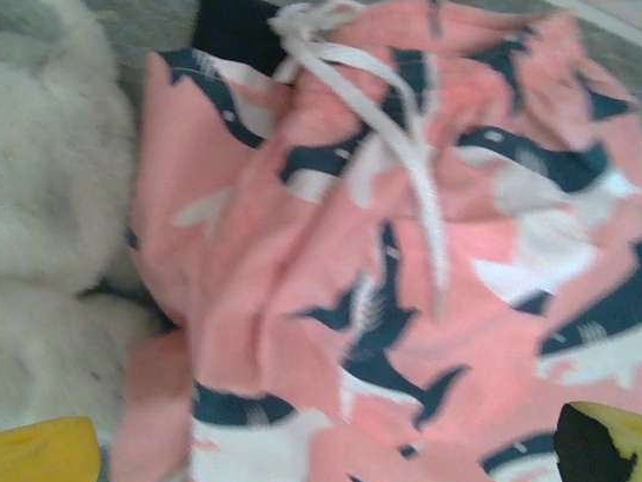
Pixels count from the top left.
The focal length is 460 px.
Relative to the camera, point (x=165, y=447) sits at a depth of 173 mm.
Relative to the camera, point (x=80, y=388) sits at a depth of 132 mm.
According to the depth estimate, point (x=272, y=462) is 182 mm from the camera.
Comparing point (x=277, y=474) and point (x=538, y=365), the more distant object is point (x=538, y=365).
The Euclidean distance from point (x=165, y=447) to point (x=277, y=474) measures 47 mm.
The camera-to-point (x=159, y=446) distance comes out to 173 mm.
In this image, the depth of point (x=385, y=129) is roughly 164 mm.
